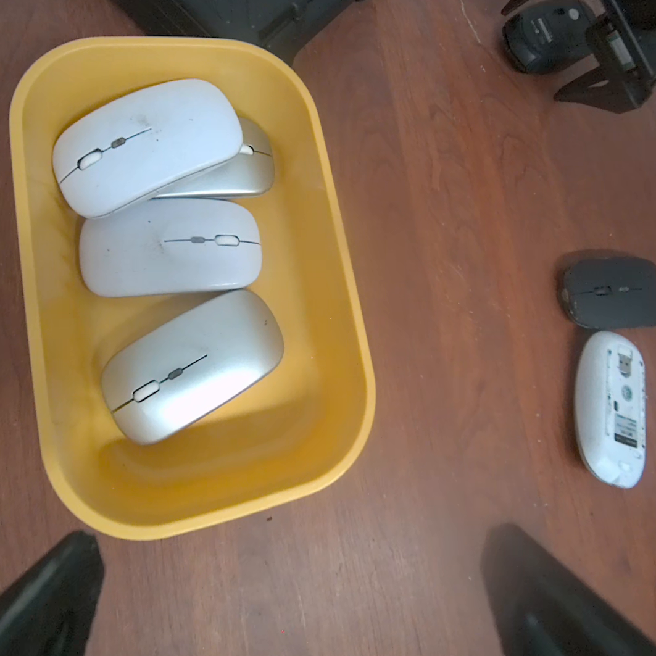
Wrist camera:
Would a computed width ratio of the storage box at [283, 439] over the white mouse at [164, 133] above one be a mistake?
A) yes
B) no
B) no

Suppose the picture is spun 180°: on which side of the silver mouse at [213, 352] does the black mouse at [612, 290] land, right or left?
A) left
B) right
A) left

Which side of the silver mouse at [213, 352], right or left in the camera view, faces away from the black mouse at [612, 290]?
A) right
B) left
B) left

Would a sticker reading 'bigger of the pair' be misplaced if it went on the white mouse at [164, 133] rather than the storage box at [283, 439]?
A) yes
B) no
A) yes

